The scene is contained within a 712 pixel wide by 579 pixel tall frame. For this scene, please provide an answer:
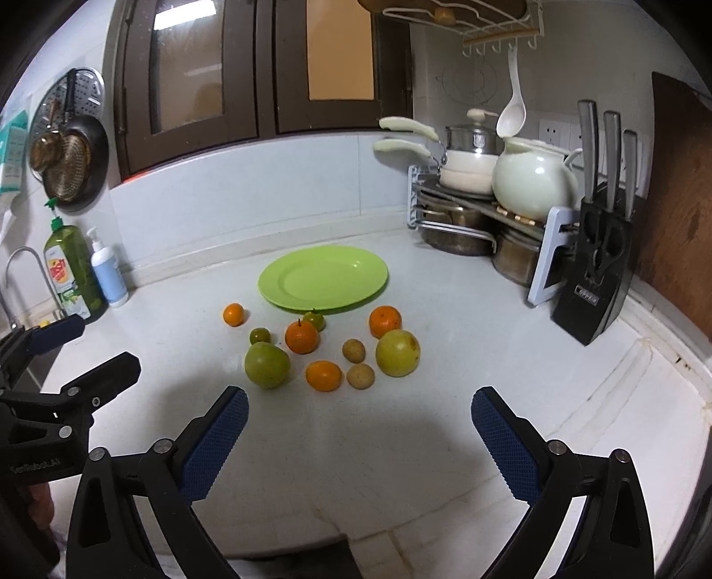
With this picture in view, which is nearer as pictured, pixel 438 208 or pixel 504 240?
pixel 504 240

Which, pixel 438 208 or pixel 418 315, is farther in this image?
pixel 438 208

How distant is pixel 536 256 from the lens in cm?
40.0

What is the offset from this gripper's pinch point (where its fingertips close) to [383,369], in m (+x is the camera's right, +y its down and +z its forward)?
(0.024, 0.031, 0.158)

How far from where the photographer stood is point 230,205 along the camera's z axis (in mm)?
519

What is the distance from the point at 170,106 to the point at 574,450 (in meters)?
0.924

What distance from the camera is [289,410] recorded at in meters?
0.258

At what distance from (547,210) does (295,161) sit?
1.625 ft

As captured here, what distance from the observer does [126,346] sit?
330 millimetres

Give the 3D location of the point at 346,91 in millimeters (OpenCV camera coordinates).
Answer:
(-34, -532, 528)

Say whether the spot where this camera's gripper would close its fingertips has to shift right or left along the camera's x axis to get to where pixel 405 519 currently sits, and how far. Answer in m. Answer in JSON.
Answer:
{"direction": "right", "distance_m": 0.034}

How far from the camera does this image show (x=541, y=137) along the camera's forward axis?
0.416 m

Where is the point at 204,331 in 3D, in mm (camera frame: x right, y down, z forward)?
(-236, 39, 366)

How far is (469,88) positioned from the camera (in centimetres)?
45.3

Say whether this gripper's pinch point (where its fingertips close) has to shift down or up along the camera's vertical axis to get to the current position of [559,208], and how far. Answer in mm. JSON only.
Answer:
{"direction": "up", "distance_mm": 173}

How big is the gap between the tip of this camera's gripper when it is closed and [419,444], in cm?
14.1

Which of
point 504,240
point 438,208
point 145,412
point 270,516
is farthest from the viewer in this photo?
point 438,208

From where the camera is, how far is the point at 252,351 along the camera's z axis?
0.889 ft

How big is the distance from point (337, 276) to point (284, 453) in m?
0.317

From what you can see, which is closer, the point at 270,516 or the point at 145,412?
the point at 270,516

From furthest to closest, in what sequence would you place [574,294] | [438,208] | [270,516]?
1. [438,208]
2. [574,294]
3. [270,516]

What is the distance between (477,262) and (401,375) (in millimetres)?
351

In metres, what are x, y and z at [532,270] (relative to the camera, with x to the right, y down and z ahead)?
(0.309, -0.063, 0.419)

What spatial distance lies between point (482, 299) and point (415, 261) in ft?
0.534

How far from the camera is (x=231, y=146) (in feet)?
1.616

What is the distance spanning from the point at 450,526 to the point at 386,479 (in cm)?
6.9

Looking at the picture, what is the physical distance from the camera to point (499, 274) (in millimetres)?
485
